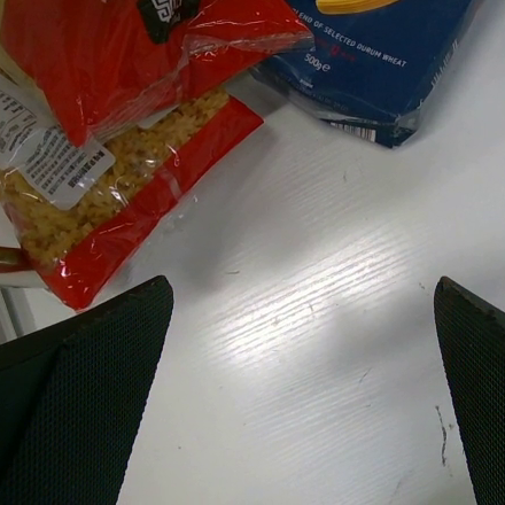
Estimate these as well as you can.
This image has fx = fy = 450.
Prompt: For alignment with the red bag @ x=124, y=36, would you move the gripper left or right?
Response: Left.

Prompt: How much reach is still needed along the approach axis to get level with the box @ x=397, y=23 (cm)? Roughly is fine.
Response: Around 21 centimetres.

Prompt: sideways offset the box @ x=397, y=23 vs gripper
In cm, please. Roughly is fine.
Response: Right by 6 centimetres.

Prompt: I need the approach-axis distance from the fingertips to the red bag @ x=124, y=36. In cm, please. Roughly is fine.
Response: Around 14 centimetres.

